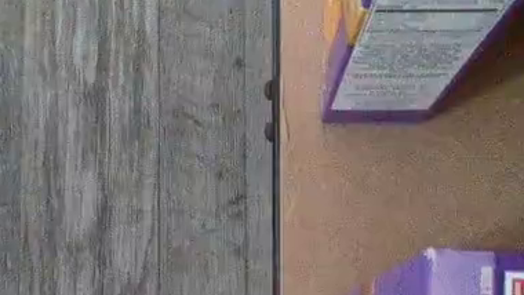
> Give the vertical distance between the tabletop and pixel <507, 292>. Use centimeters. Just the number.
20.3
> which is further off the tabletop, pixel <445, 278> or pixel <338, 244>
pixel <445, 278>
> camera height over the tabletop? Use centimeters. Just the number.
37.6
